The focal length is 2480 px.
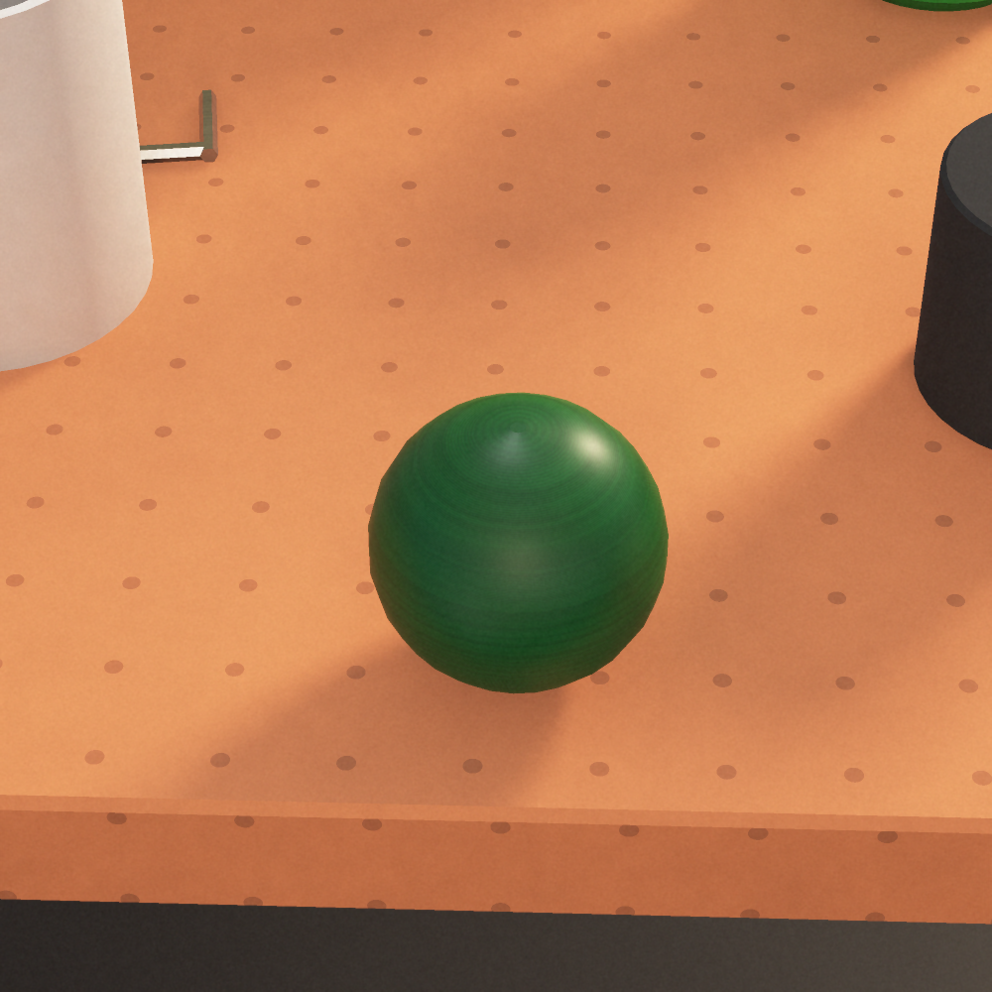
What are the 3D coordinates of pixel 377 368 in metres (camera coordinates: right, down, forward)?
(-0.026, -0.028, 0.553)

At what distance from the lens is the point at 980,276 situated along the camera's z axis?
507 millimetres

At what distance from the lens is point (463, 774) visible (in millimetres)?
463

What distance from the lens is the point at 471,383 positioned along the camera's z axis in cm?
54.9

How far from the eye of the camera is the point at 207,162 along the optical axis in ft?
2.016

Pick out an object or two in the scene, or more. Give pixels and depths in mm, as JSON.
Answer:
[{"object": "ball", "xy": [518, 543], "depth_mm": 440}]

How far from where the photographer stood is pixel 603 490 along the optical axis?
17.58 inches

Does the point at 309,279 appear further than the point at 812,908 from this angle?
Yes

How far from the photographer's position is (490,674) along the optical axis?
454 mm

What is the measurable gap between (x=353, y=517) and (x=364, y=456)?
0.064 ft

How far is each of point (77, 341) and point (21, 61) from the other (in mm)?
74

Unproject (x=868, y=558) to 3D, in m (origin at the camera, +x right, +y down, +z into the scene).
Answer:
(0.076, 0.013, 0.506)

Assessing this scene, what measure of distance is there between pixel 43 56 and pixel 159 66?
140 millimetres

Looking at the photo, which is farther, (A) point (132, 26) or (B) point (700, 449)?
(A) point (132, 26)

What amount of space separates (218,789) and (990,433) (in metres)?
0.184

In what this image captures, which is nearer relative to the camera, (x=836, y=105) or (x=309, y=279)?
(x=309, y=279)

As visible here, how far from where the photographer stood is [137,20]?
0.665 metres

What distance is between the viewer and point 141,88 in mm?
640
